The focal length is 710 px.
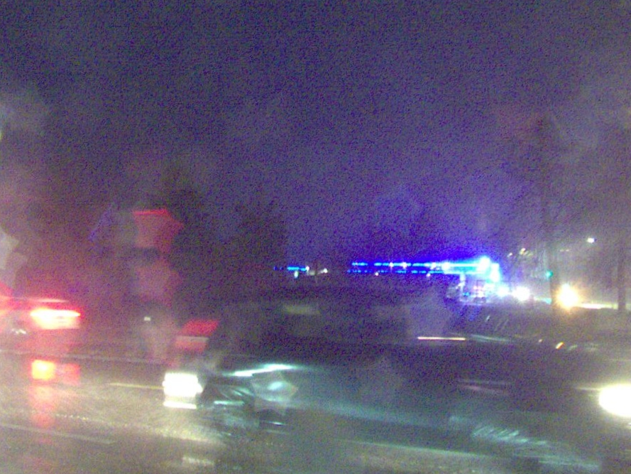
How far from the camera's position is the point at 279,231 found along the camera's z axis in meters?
42.1

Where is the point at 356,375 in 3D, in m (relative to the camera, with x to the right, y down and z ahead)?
(0.31, 1.08, 5.74)

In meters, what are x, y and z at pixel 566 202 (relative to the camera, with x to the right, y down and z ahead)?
(10.66, -1.43, 33.17)

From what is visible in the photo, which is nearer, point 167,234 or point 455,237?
point 167,234

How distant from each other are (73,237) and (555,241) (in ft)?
105

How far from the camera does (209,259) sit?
3828 centimetres

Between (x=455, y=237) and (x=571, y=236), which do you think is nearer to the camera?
(x=571, y=236)

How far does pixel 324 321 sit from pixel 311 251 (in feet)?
86.6

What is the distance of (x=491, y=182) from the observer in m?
34.0

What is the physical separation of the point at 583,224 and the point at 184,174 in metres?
22.4

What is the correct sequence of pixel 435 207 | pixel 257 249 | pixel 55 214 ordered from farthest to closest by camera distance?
pixel 435 207 → pixel 55 214 → pixel 257 249

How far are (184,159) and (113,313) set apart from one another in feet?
43.6

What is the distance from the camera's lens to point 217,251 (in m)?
37.3

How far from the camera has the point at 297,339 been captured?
666cm

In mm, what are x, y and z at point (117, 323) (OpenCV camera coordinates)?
(-9244, 3918, 32010)

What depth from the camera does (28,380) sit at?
863 inches

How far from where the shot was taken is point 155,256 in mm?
42047

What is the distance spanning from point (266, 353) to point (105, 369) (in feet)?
25.3

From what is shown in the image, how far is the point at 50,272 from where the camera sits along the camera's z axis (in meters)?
45.3

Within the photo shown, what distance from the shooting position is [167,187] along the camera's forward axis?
44315mm

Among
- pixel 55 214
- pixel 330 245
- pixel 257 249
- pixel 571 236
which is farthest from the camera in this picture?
pixel 55 214

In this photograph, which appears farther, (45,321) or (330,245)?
(330,245)

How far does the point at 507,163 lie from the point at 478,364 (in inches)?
1161
